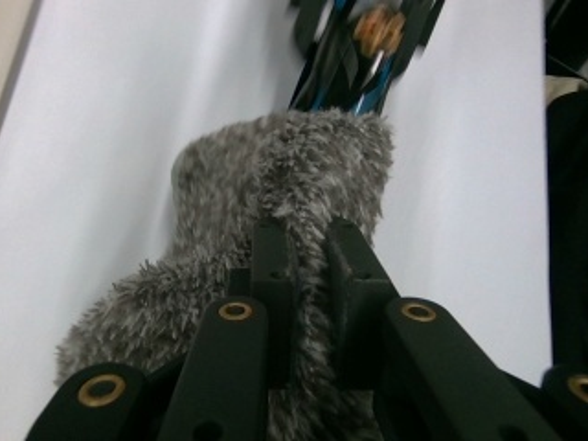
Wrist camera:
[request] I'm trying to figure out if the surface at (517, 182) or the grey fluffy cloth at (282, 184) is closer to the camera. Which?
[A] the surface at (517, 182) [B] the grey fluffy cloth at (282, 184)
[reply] B
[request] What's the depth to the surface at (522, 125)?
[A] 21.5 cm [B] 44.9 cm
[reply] A
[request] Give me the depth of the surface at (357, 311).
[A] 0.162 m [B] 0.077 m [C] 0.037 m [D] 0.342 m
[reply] B
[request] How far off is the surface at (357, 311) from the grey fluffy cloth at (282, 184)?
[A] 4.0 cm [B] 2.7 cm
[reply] A
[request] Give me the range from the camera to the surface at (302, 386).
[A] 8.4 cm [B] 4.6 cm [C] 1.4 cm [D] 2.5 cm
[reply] A
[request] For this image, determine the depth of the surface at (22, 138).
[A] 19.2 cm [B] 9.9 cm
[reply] A
